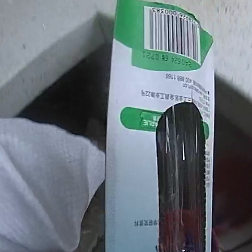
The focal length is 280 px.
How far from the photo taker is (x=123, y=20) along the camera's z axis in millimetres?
124

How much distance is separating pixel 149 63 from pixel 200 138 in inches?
1.65

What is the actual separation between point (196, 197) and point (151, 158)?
2.9cm

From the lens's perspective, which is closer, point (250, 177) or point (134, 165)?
point (134, 165)

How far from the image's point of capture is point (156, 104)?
0.388 ft

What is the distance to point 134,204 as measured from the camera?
0.346ft

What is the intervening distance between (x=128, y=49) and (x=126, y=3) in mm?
29

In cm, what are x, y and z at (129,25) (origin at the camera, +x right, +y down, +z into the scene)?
(0.1, -4.8, 12.4)

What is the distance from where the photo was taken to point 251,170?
0.975ft

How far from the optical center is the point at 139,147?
112 mm

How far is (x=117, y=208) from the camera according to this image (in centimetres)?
10.3

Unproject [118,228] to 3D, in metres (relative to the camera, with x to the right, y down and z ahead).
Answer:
(-0.003, 0.040, 0.101)

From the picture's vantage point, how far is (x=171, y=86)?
0.123 m

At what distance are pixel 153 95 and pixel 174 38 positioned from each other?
3.5 cm

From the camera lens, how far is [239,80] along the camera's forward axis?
220 millimetres

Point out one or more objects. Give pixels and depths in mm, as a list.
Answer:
- empty green-and-white blister package (160, 177): 112 mm

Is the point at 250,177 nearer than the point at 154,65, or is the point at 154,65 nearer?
the point at 154,65
